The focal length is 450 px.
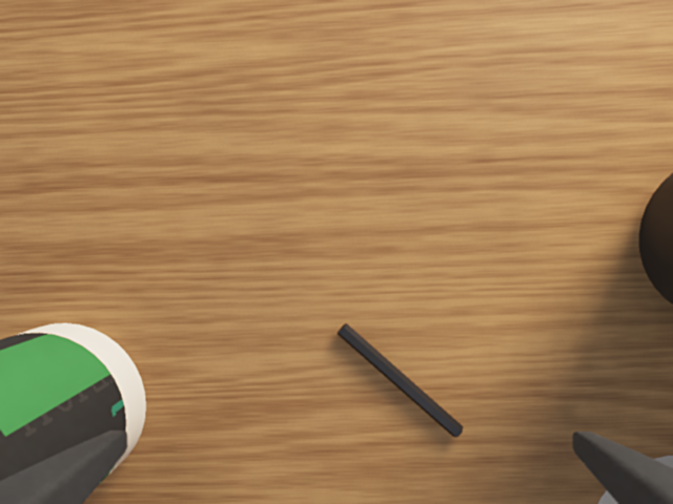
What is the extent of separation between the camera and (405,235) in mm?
171

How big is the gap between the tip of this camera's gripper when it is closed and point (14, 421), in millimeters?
89

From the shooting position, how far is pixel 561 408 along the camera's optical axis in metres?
0.171

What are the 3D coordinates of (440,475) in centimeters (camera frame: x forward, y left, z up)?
(17.5, -4.0, -8.7)

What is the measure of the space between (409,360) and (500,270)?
0.160 feet

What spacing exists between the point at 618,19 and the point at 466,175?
7.8cm

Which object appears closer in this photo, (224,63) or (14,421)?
(14,421)

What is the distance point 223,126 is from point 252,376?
98mm

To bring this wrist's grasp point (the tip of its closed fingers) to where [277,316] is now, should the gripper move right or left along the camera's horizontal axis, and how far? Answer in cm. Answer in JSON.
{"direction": "left", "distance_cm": 2.6}

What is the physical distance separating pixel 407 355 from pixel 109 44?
16.5cm

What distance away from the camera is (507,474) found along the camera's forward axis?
174 millimetres

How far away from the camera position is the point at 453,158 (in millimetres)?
168

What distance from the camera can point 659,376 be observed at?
0.169 metres

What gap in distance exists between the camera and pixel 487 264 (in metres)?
0.170

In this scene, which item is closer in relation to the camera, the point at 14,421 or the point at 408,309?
the point at 14,421

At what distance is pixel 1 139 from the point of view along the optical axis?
176mm

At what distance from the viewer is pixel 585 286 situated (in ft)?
0.553

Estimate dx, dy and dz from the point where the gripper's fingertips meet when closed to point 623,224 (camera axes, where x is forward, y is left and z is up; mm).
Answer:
(59, -104, 56)

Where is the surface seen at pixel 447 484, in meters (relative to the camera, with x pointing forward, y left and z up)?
(0.175, -0.043, -0.091)

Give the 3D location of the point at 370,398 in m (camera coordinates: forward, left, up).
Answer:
(0.175, -0.013, -0.057)

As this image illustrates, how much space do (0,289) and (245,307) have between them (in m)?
0.099

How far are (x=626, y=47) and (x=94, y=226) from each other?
0.692 feet

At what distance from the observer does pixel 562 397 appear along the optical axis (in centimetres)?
17.1
